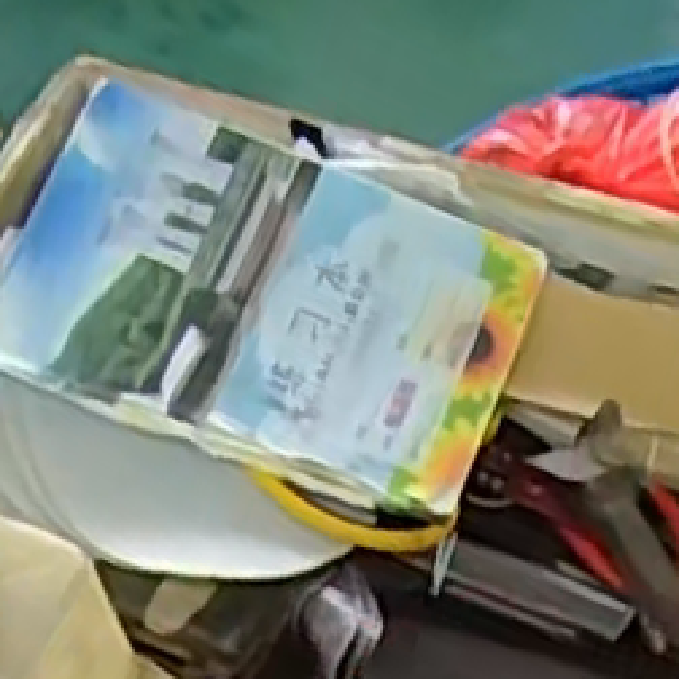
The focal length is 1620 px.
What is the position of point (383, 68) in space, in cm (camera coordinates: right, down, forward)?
(5.0, -30.5, 186.7)

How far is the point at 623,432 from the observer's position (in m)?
0.674

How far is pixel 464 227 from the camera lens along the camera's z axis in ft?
2.271

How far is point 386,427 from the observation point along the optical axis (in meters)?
0.648

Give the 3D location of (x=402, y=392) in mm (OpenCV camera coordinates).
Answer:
(26, 22, 658)

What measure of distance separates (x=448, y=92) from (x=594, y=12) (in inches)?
7.24

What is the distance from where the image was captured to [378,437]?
0.645m

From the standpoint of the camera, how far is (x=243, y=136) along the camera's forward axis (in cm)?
69.8

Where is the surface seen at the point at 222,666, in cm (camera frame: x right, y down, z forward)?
(-4.5, 12.5, 61.1)

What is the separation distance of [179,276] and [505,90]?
1262 mm

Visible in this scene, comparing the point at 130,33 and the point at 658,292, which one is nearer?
the point at 658,292

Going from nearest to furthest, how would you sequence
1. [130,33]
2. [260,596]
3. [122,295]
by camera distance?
[260,596] < [122,295] < [130,33]

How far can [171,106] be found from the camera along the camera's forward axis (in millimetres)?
695

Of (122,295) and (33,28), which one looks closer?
(122,295)

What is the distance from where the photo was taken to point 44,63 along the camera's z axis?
181.4 cm

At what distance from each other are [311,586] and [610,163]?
1.396 feet

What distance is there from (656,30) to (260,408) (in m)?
1.305

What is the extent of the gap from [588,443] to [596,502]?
28 millimetres

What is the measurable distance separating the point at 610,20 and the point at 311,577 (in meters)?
1.334

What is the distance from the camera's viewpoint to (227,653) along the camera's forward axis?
607 millimetres

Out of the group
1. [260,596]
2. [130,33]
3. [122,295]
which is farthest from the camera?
[130,33]

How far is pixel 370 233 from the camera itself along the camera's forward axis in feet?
2.263

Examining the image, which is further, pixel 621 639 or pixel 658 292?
pixel 658 292
